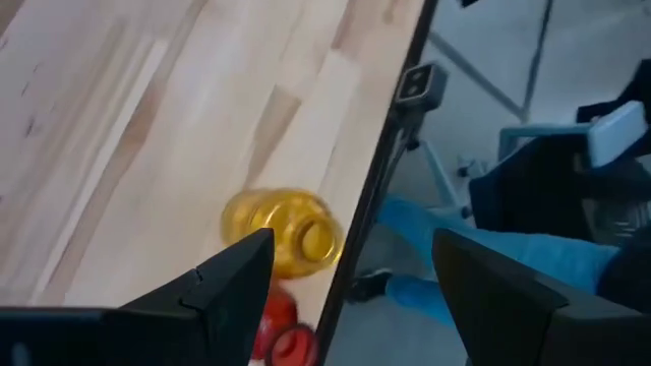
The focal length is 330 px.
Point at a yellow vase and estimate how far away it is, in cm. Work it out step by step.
Location: (286, 209)
Opposite edges: (281, 189), (281, 278)
Span in pixels = 278 − 189 = 89 px
True span ≈ 6.1 cm
Depth = focal length × true span ÷ span in pixels = 330 × 6.1 ÷ 89 = 22.6 cm
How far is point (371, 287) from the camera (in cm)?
135.9
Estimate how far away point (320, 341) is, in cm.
34.3
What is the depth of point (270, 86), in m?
0.318
